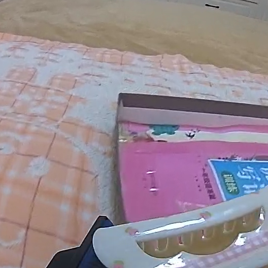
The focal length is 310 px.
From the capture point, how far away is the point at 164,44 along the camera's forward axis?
2.379ft

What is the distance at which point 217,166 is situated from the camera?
31.9 cm

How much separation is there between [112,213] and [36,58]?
0.391m

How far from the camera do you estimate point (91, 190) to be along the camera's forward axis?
27.4 cm

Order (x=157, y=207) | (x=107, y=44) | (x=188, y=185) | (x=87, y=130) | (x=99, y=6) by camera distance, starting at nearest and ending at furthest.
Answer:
(x=157, y=207), (x=188, y=185), (x=87, y=130), (x=107, y=44), (x=99, y=6)

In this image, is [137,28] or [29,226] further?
[137,28]

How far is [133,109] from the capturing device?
37.5 centimetres

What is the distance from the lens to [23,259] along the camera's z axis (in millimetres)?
203

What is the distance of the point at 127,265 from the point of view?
89 millimetres

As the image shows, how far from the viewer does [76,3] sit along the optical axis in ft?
3.874

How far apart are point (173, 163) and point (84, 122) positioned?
4.80 inches

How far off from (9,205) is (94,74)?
304mm

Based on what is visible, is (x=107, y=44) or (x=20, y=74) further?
(x=107, y=44)

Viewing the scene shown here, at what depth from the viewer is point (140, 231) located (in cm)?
9.7

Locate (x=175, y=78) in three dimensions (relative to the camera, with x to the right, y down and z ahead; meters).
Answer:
(0.069, -0.095, 0.527)

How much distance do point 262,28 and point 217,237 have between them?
1.441 meters

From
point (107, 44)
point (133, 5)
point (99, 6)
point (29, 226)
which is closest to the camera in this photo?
point (29, 226)

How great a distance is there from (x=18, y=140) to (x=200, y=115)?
0.720ft

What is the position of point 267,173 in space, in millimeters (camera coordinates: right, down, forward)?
(143, 43, 315)

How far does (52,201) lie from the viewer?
9.98 inches

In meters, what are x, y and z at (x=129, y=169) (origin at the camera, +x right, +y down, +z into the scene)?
(-0.005, 0.034, 0.304)

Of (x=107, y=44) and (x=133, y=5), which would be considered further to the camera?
(x=133, y=5)

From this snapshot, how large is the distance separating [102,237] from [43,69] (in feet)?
1.478
